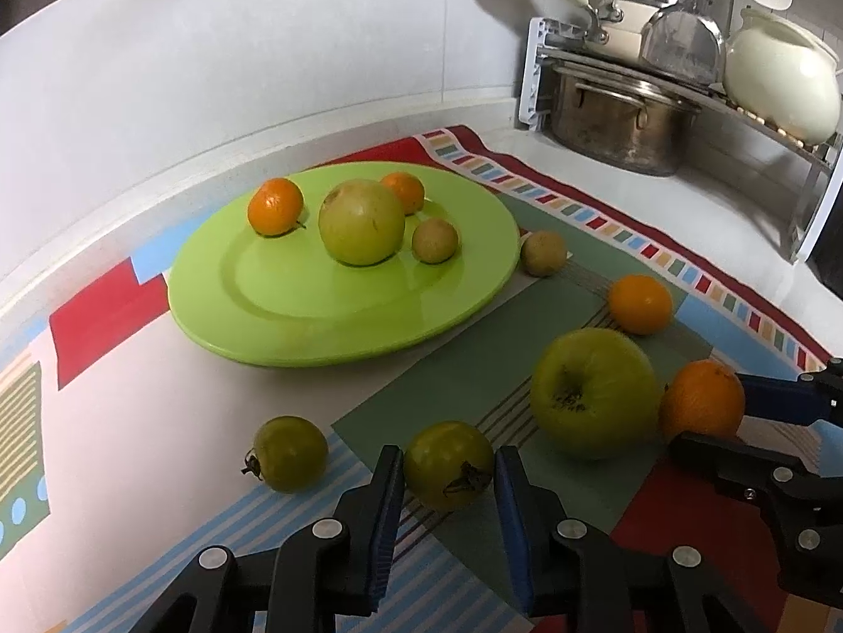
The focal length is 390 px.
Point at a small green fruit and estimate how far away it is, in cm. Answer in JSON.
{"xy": [448, 464], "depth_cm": 11.0}
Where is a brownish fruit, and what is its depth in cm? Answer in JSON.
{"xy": [543, 253], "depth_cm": 21.3}
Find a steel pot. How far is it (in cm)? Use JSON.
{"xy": [617, 121], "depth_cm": 34.6}
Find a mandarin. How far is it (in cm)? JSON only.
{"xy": [640, 304], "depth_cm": 18.2}
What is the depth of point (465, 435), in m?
0.116
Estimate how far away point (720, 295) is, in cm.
23.2
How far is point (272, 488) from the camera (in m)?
0.121
